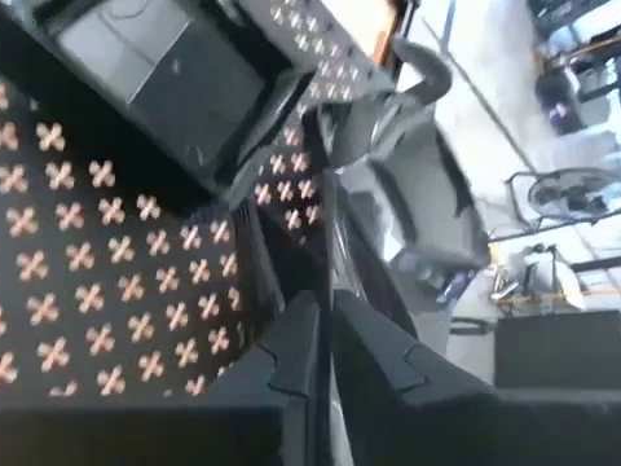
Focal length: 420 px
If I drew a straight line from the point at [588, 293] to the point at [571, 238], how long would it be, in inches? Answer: I'd say 19.1 in.
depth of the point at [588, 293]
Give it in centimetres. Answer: Roughly 282.0 cm from the viewpoint.
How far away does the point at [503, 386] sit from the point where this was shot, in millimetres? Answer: 2064 mm or so.
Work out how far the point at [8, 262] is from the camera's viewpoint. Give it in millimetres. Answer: Looks like 97 mm.
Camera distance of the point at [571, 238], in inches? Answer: Roughly 123.8 in from the viewpoint.
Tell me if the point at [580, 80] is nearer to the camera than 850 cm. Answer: yes
